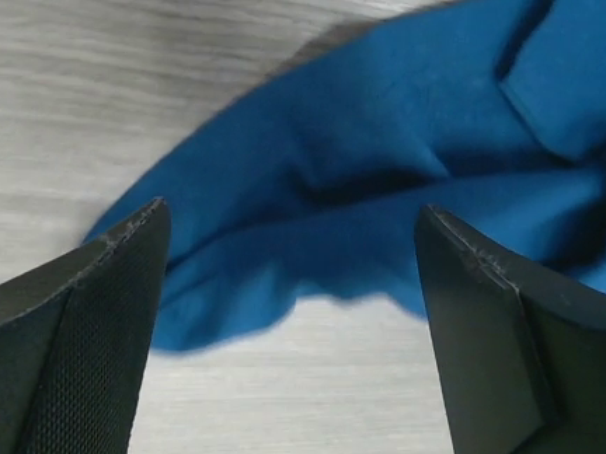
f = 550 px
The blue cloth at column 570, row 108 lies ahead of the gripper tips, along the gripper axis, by 0.059 m.
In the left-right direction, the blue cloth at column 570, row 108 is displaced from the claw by 0.101 m right.
